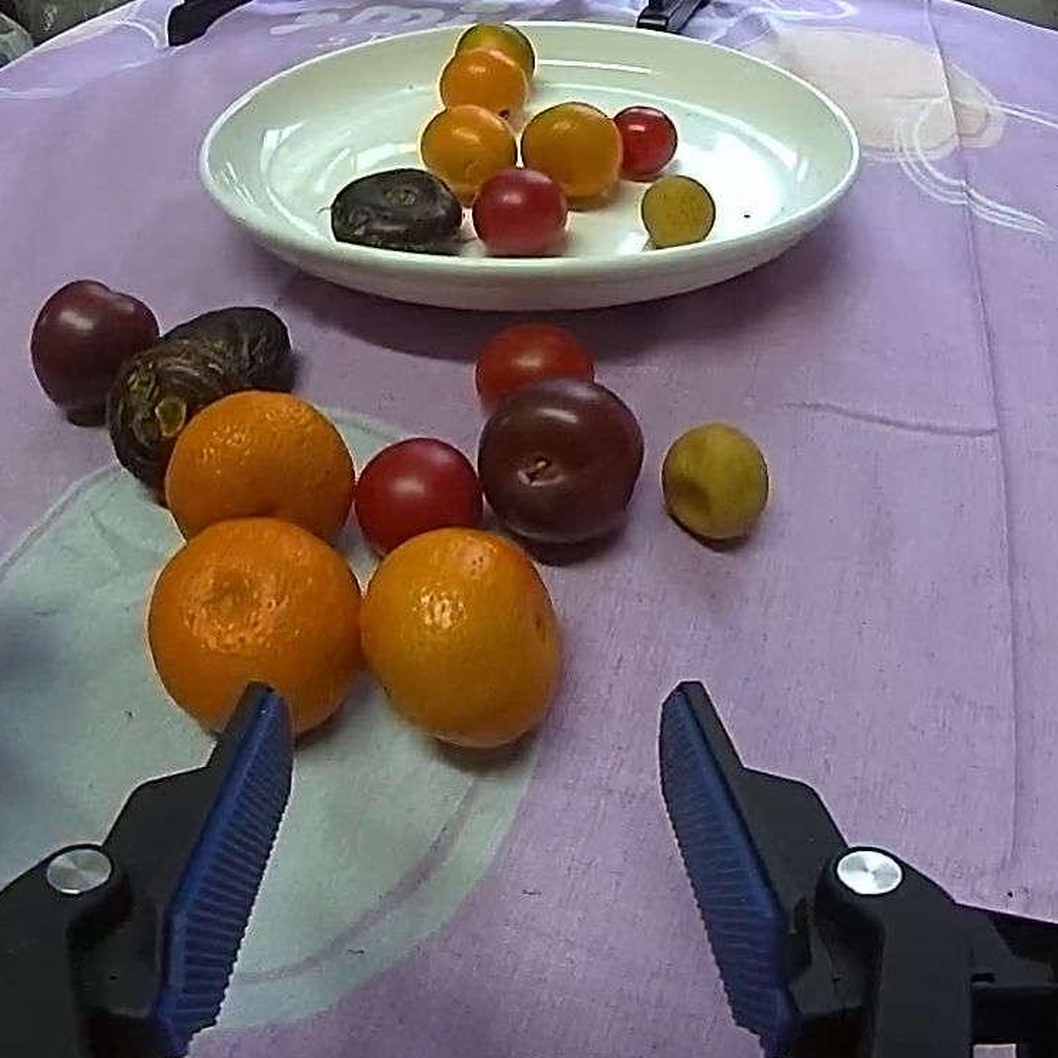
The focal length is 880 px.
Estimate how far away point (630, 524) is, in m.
0.215
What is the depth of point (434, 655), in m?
0.157
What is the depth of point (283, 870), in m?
0.158
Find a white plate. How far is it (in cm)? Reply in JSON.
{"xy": [774, 224], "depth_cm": 24.1}
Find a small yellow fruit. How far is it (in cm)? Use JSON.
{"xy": [716, 481], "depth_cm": 19.8}
